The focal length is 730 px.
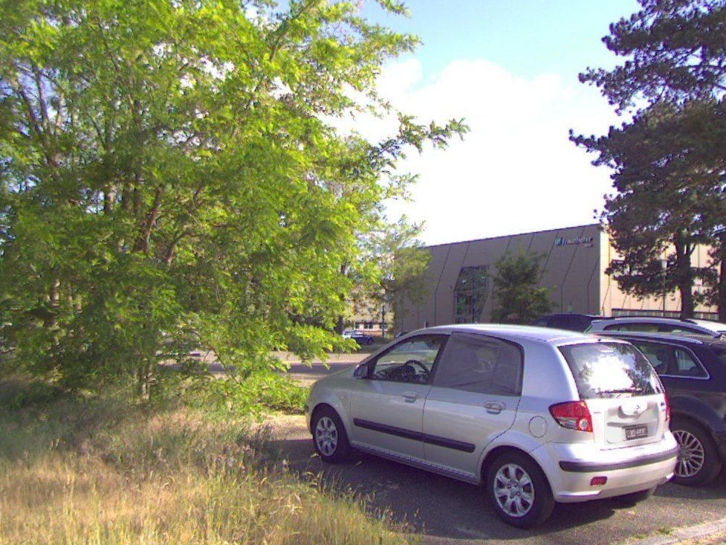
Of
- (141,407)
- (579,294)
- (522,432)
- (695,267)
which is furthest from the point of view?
(579,294)

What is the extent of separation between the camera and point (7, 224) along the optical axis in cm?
762

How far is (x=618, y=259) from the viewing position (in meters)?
54.7

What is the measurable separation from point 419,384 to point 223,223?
12.0 ft

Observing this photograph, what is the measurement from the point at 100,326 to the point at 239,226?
72.0 inches

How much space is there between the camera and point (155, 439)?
24.4 ft

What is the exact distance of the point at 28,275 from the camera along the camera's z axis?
287 inches

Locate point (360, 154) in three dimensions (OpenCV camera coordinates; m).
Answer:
(-0.05, -1.50, 9.82)

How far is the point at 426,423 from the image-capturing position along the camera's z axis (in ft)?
21.0

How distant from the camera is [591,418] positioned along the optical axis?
18.0ft

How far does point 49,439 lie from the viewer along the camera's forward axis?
7449mm

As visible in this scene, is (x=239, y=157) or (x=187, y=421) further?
(x=187, y=421)

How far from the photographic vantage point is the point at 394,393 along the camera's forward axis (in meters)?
6.71

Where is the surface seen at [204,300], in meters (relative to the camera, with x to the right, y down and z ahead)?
(-2.20, 0.38, 10.02)

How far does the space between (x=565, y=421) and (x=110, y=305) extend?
14.6ft

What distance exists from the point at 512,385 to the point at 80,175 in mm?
5785

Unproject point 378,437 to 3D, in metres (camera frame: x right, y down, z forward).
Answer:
(0.15, 1.51, 6.89)

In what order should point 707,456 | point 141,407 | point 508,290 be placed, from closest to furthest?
1. point 707,456
2. point 141,407
3. point 508,290

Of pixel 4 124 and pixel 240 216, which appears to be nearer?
pixel 240 216

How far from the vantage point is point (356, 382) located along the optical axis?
7229 mm

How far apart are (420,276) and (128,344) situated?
44187mm

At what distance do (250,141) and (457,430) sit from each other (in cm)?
325

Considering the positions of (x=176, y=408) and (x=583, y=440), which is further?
(x=176, y=408)
